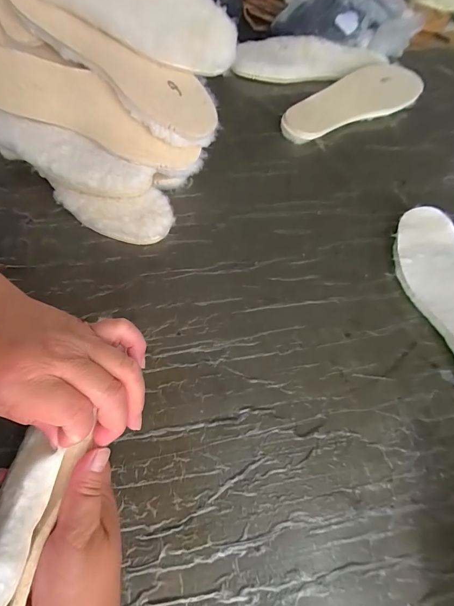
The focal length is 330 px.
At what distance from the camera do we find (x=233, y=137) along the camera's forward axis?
54.6 cm

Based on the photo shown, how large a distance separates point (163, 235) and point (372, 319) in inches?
10.64

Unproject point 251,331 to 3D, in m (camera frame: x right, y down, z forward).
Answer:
(0.025, 0.034, 0.379)

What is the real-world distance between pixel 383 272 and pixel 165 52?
1.218 ft

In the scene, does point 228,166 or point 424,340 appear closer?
point 424,340

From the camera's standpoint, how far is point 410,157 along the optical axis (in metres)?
0.559

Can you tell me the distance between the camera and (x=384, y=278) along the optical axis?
437 mm

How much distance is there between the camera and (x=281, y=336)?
38.1 centimetres

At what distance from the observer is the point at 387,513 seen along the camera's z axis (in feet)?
0.995

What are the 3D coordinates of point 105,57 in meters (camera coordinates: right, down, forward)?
(-0.144, -0.284, 0.394)

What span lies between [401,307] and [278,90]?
450 mm

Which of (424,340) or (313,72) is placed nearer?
(424,340)

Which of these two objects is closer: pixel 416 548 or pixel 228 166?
pixel 416 548

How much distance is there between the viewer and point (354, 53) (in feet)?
2.150

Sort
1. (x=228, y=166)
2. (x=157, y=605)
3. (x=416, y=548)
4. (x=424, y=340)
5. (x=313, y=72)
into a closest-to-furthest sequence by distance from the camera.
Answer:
1. (x=157, y=605)
2. (x=416, y=548)
3. (x=424, y=340)
4. (x=228, y=166)
5. (x=313, y=72)

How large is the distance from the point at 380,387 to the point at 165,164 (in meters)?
0.360

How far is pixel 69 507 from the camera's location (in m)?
0.186

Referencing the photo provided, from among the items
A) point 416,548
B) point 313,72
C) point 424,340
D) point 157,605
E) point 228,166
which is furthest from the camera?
point 313,72

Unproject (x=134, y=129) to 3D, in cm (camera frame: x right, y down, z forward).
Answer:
(-11.5, -21.2, 41.6)

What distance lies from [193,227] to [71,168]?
0.539 ft

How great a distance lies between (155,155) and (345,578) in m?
0.475

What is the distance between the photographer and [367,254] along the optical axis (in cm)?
45.8

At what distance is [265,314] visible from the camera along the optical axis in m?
0.394
